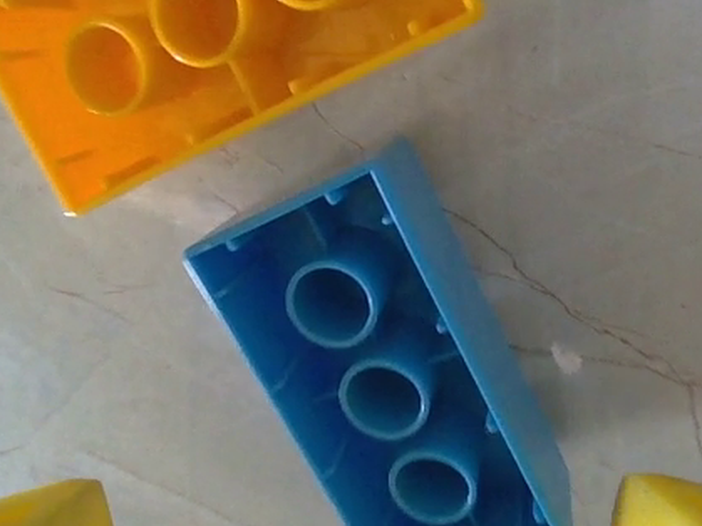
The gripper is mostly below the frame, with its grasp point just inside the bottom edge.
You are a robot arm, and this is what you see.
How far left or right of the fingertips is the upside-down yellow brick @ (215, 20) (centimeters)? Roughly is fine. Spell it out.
two centimetres to the left
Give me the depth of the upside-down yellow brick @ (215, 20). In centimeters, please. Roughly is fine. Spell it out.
nine centimetres
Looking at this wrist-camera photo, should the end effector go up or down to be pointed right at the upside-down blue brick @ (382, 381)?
up
